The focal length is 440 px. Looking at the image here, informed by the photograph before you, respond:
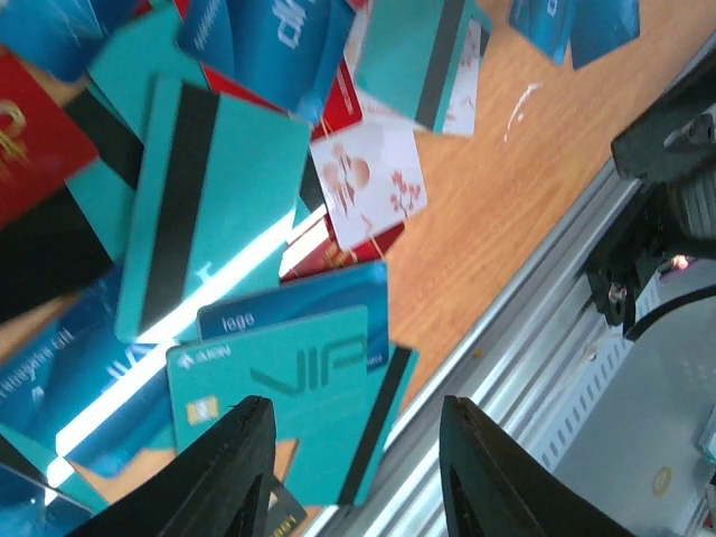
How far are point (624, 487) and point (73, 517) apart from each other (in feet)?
1.525

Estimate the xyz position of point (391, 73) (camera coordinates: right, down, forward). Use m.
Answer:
(0.015, -0.080, 0.181)

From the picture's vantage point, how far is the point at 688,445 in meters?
0.504

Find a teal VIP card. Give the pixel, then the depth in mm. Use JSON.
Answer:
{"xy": [279, 391], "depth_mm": 181}

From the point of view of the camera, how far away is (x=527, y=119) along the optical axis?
0.247m

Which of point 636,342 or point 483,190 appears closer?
point 483,190

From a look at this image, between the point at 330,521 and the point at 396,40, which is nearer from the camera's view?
the point at 396,40

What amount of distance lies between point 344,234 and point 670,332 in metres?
0.398

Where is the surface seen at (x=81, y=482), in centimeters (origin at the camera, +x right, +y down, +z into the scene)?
(-9.1, 7.3, 14.5)

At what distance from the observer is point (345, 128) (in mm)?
172

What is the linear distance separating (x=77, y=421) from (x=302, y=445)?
9.2cm

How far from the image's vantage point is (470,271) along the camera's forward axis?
243mm

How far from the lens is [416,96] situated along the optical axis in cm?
19.1

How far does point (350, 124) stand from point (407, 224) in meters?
0.057

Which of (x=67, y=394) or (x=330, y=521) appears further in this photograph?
(x=330, y=521)

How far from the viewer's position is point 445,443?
0.312 ft

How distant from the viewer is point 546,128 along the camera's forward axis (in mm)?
259

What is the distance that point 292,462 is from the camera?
194mm
